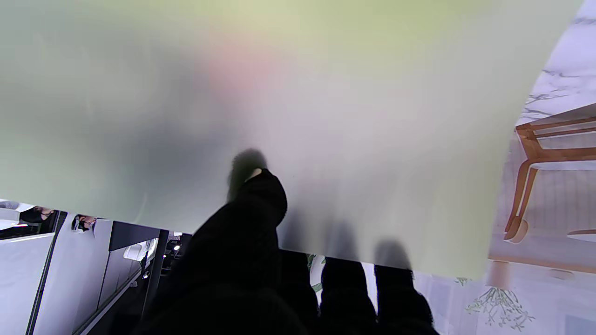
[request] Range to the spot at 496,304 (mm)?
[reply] ~455 millimeters.
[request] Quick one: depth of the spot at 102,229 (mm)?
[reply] ~3980 millimeters.
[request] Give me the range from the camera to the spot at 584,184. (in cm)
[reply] ~41.4 centimeters.
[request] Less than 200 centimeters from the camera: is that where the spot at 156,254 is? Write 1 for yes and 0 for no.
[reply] 1
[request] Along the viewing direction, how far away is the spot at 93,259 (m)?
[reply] ~3.820 meters.
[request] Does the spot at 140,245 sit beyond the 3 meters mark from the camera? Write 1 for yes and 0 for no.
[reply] 0
